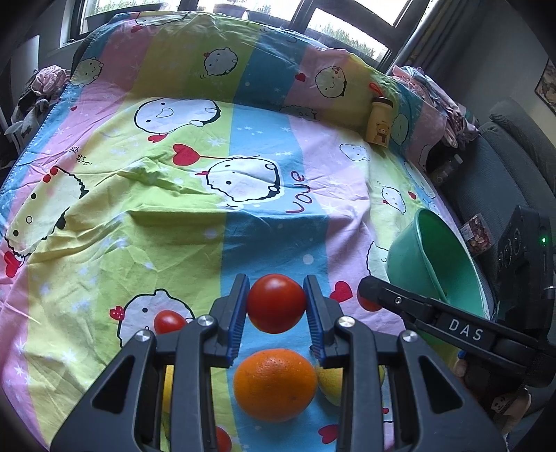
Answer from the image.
Input: To put the green plastic bowl seen at (427, 263) where the red tomato seen at (275, 298) is, should it go right or left in the photo?
Output: left
Input: The red tomato seen at (275, 298) is the target. Does the green plastic bowl seen at (427, 263) need to go farther from the camera or closer to it to reach it? Answer with one word.
Output: closer
Input: So the gripper opens to 5.4 centimeters. Is the red tomato seen at (275, 298) narrow enough for it? Yes or no?
Output: yes
